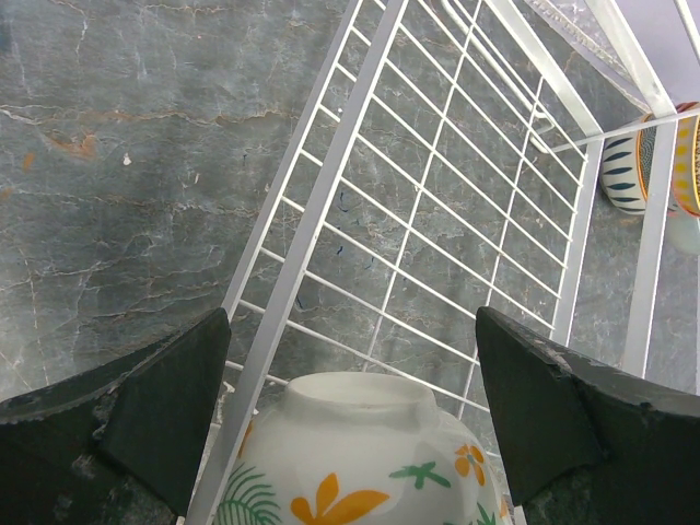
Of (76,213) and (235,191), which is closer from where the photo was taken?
(76,213)

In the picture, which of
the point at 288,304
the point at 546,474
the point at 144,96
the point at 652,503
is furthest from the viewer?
the point at 144,96

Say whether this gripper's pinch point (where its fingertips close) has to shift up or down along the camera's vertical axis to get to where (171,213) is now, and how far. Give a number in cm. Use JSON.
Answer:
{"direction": "up", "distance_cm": 4.3}

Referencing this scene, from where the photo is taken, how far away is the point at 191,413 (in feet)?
0.380

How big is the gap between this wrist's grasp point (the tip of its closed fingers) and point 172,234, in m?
0.115

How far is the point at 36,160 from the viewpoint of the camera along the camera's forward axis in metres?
0.181

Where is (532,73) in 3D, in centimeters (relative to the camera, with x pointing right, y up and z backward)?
(17.2, 18.4, -41.5)

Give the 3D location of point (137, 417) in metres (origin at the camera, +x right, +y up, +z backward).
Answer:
(-0.045, -0.032, -0.087)

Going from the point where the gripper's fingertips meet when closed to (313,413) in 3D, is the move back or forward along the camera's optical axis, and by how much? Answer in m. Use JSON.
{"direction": "back", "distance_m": 0.027}

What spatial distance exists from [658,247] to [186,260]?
1.038 feet

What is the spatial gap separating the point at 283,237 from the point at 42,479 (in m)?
0.194

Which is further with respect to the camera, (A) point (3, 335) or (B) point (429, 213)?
(B) point (429, 213)

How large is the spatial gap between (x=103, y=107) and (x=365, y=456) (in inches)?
7.59

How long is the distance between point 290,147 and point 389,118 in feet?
0.410

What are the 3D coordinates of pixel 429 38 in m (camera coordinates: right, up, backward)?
(0.056, 0.173, -0.329)

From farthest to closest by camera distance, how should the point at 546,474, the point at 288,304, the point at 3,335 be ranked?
the point at 3,335 → the point at 288,304 → the point at 546,474

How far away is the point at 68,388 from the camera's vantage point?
0.273 ft

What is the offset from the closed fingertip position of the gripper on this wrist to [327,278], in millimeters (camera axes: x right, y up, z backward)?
(-16, 9, -117)

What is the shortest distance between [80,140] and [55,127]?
0.010 m

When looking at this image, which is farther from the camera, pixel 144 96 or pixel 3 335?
pixel 144 96

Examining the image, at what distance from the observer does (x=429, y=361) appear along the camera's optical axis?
316mm

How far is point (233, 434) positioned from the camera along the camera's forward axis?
0.127 meters

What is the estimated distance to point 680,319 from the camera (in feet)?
2.071

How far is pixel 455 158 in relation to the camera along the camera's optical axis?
1.121 feet

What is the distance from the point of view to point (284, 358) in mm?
247

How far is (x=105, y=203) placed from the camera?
7.72 inches

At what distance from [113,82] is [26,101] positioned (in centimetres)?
3.6
